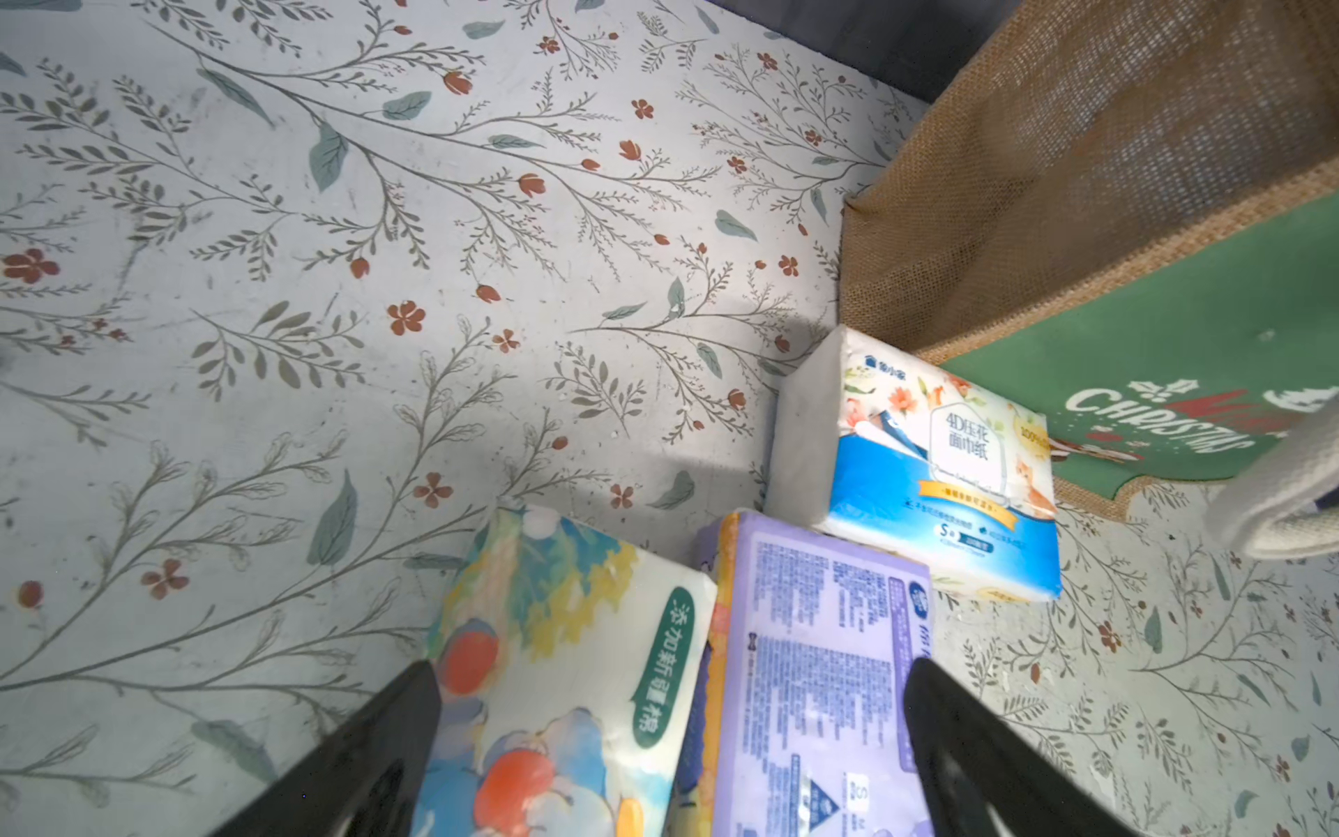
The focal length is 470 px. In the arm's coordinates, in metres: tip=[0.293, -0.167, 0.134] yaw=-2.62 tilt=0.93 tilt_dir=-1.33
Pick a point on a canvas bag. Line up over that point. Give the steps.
Canvas bag: at (1090, 239)
Spot straight below the gripper: (600, 666)
Gap right in the picture ≈ 0.163 m
Gap up in the picture ≈ 0.138 m
Picture right, in the arm's axes = (cos(yaw), sin(yaw)) = (cos(-2.62), sin(-2.62)) = (-0.867, -0.498)
Picture up, in the arm's axes = (-sin(yaw), cos(yaw)) = (0.498, -0.867)
Move = gap right × picture right + gap up × picture up = 0.163 × (-0.867, -0.498) + 0.138 × (0.498, -0.867) = (-0.073, -0.201) m
New position = tip + move = (0.293, -0.167) + (-0.073, -0.201) = (0.220, -0.368) m
Distance to move = √((-0.073)² + (-0.201)²) = 0.214 m
Already lined up (within 0.02 m)? 0.214 ≥ 0.02, so no
